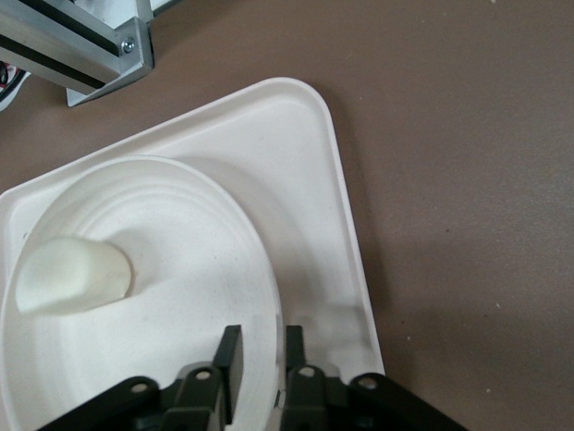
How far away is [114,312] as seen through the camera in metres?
0.228

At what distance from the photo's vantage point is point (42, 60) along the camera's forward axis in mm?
220

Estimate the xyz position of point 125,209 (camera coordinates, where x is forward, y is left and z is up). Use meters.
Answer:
(0.227, 0.103, 0.004)

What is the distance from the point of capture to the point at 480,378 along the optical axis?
158 mm

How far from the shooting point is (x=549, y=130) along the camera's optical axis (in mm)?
155

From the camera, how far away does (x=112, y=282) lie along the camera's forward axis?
209mm

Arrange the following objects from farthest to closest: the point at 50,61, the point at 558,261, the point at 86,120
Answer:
the point at 86,120, the point at 50,61, the point at 558,261

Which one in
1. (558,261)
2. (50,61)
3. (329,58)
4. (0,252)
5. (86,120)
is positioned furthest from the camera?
(0,252)

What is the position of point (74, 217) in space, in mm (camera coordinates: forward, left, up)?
(230, 138, -2)

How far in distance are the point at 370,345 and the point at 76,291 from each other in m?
0.157

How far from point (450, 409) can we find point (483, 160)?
0.115 m

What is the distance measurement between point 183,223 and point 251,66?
0.343 feet

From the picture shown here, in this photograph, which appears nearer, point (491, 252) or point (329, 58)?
point (491, 252)

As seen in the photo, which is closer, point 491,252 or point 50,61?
point 491,252

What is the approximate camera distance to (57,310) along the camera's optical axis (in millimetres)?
195

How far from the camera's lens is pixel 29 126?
0.992 ft

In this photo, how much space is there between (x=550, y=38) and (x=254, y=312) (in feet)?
0.623

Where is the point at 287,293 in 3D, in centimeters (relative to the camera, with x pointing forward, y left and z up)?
(19.5, 0.0, -4.2)

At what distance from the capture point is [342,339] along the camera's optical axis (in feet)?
0.594

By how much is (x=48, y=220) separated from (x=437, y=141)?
234mm

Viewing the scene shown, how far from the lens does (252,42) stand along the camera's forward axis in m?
0.220

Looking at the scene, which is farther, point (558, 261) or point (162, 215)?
point (162, 215)

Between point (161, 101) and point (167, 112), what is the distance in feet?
0.035
